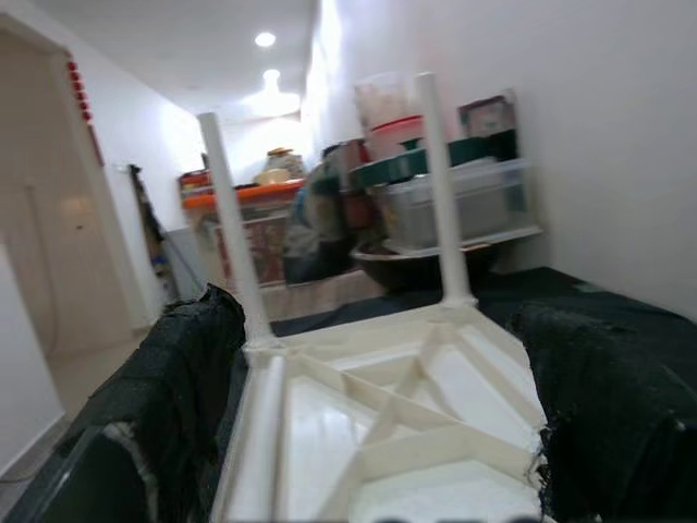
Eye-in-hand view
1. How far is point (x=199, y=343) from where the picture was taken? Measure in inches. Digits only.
3.2
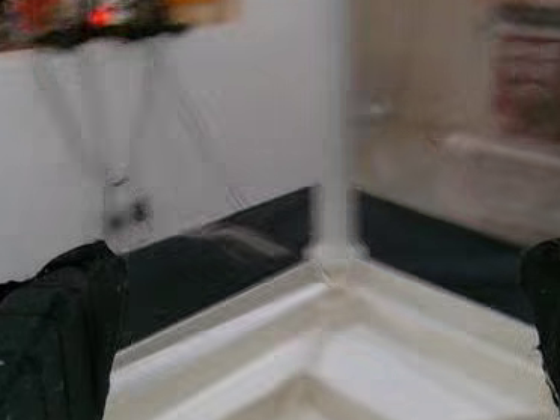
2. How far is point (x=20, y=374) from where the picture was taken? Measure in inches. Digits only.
2.6
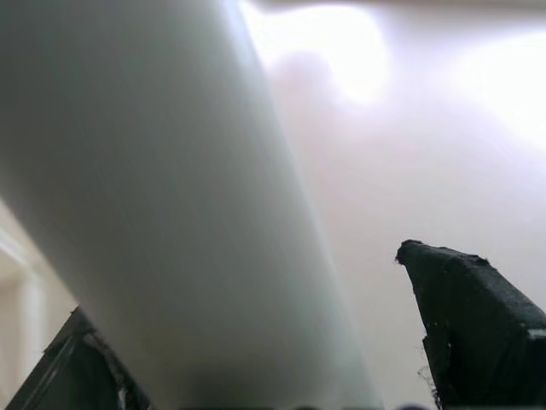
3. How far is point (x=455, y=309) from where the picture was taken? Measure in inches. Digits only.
2.9
